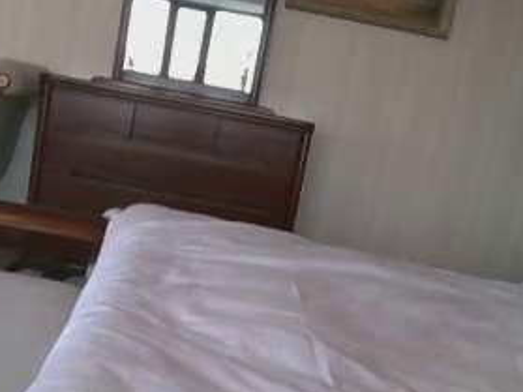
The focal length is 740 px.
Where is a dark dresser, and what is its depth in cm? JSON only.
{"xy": [117, 143], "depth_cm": 308.8}
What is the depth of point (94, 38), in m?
3.453
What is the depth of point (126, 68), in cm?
344.7
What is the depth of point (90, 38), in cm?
345.2
